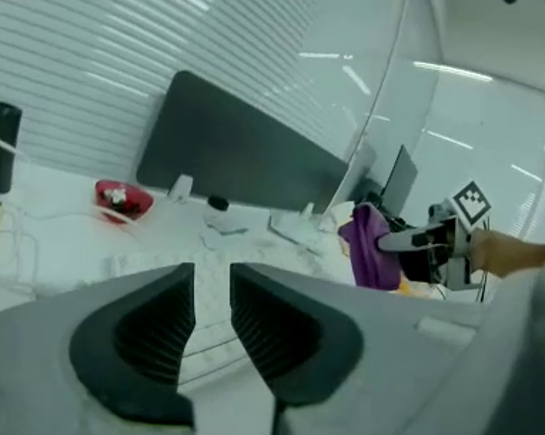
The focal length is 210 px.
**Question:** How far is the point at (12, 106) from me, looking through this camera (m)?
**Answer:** The depth is 0.108 meters.

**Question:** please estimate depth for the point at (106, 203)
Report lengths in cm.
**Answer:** Around 25.4 centimeters.

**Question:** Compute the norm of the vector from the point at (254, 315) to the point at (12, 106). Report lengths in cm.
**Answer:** Somewhere around 32.7 centimeters.

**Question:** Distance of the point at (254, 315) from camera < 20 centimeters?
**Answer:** Yes

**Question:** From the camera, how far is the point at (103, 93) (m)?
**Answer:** Close to 0.257 meters.

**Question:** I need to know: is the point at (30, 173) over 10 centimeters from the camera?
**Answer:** Yes

